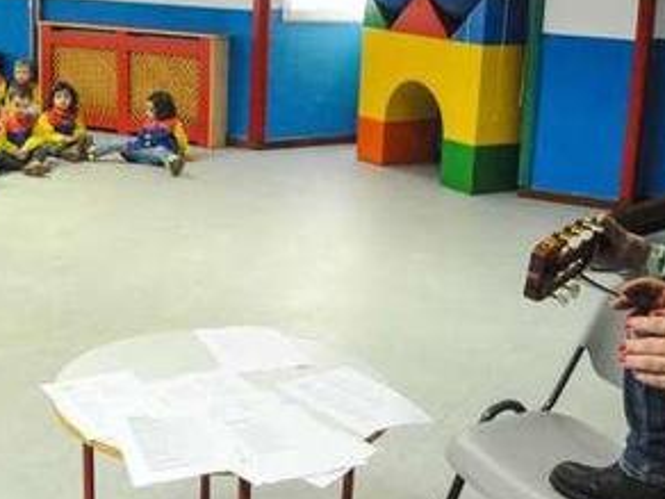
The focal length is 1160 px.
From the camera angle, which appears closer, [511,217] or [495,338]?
[495,338]

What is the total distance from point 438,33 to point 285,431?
559 centimetres

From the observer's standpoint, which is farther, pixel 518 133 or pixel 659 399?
pixel 518 133

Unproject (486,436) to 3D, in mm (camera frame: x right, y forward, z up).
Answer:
(330, 2574, -409)

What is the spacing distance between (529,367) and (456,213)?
2.65 meters

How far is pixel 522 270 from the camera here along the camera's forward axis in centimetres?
565

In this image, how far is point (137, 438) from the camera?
7.41 ft

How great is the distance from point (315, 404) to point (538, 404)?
5.44 feet

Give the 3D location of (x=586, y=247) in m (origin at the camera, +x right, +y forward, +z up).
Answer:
(0.38, 1.82, 0.00)

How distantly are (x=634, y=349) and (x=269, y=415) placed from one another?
1.29 meters

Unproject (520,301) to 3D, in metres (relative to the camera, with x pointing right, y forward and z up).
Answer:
(0.81, 5.19, -0.23)

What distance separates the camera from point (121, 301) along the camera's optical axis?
4.80 m

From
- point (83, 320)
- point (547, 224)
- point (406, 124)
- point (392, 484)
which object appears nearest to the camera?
point (392, 484)

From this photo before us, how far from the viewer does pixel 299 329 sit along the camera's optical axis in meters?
4.59

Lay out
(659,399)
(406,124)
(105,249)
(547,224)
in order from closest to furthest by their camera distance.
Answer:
(659,399) → (105,249) → (547,224) → (406,124)

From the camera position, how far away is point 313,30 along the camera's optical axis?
887 centimetres

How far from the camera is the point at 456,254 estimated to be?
5928 millimetres

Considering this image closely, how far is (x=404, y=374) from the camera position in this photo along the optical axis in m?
4.16

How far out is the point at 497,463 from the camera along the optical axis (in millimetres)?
2450

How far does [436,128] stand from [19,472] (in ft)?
19.0

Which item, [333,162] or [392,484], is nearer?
[392,484]

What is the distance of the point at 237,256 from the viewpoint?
18.5ft

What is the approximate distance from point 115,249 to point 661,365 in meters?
4.66
